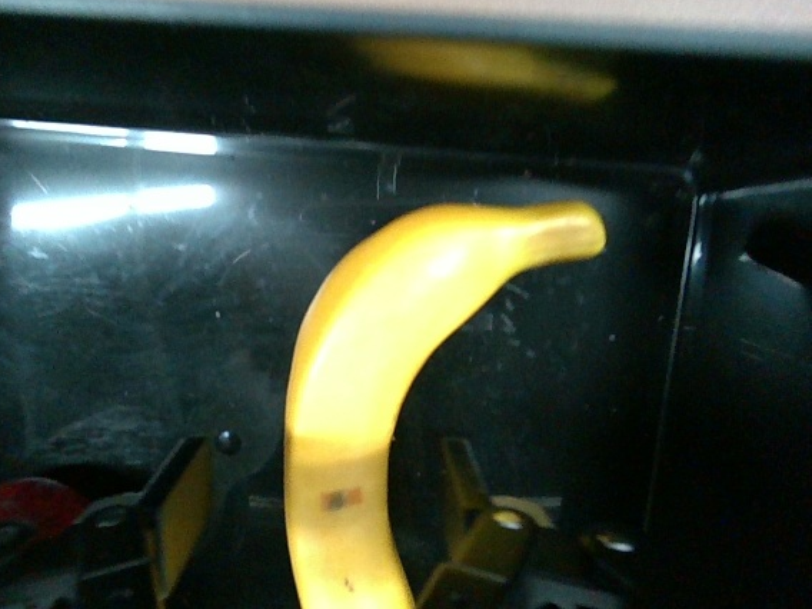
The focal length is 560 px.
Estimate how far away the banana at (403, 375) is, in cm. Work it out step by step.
Physical size ~ 12.0 cm
Endpoints: (295, 580), (493, 207)
Size in pixels = sqrt((493 - 295)**2 + (580 - 207)**2) = 422 px
Depth = focal length * physical size / size in pixels = 560 * 12.0 / 422 = 15.9 cm
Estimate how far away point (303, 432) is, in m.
0.152
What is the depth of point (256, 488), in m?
0.198
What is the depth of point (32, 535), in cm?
10.7
